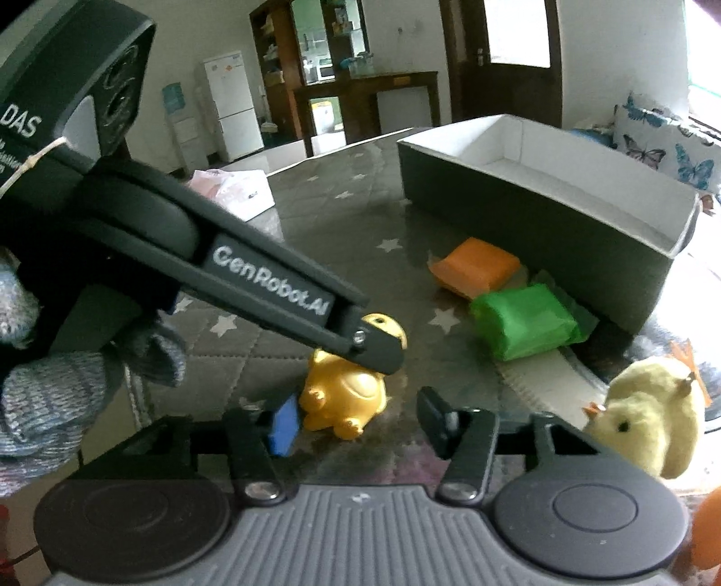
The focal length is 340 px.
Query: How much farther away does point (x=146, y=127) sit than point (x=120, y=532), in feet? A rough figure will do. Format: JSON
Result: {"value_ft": 10}
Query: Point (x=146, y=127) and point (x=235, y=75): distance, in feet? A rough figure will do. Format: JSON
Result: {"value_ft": 4}
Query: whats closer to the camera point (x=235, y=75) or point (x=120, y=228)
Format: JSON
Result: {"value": "point (x=120, y=228)"}
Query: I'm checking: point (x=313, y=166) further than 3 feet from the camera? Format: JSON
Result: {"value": false}
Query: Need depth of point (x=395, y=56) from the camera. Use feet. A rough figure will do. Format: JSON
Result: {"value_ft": 7}
